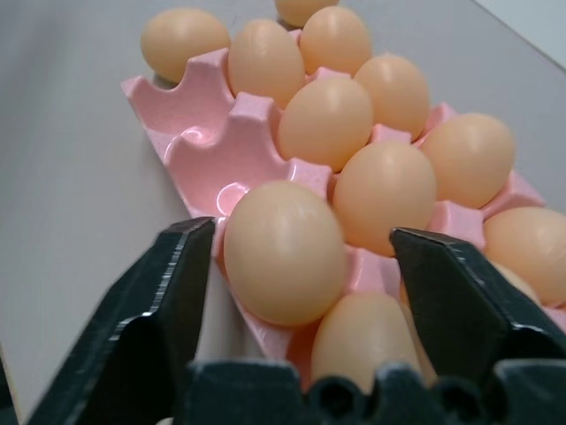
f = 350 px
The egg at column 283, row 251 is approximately 37 millimeters in width.
